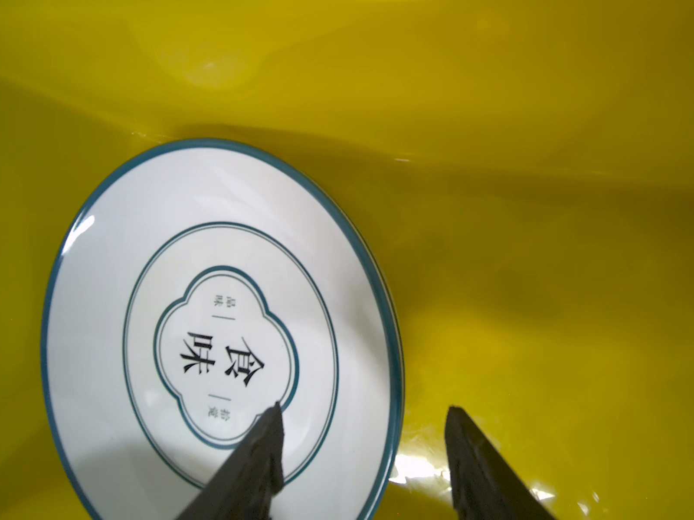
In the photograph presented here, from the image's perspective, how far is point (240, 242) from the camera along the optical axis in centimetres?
15.3

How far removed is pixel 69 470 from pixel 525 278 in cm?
25.0

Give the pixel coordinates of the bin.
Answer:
[539,134]

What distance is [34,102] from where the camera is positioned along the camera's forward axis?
15.2 cm

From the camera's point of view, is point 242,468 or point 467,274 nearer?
point 242,468

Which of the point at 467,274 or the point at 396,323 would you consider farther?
the point at 467,274

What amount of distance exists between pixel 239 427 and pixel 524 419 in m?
0.14

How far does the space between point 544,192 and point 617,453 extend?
11.1 cm

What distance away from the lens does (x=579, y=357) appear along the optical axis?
0.12 metres

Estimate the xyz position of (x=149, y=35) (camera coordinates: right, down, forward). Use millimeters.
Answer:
(-59, -63, 90)

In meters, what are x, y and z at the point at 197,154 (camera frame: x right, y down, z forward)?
(-0.069, -0.046, 0.139)

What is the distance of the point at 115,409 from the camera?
0.17 m

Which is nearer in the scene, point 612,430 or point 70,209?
point 612,430

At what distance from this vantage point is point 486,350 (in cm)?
13.7

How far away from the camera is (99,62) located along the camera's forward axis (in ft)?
0.38

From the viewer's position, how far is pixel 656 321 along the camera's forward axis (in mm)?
116

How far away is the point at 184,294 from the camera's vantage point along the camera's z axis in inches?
6.52

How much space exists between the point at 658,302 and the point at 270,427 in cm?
15.7

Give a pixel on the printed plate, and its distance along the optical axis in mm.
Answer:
[223,323], 160 mm
